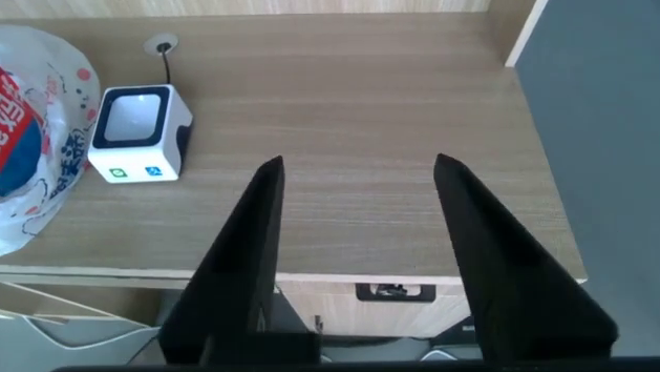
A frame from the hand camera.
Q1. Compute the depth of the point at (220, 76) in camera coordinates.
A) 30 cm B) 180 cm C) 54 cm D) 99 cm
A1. C

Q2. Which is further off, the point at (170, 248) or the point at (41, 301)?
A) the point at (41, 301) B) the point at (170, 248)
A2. A

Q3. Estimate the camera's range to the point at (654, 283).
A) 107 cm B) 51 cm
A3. A

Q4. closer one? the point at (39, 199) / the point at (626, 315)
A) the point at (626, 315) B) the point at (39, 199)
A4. B

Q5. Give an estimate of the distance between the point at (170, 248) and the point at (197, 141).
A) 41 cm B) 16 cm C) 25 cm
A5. B

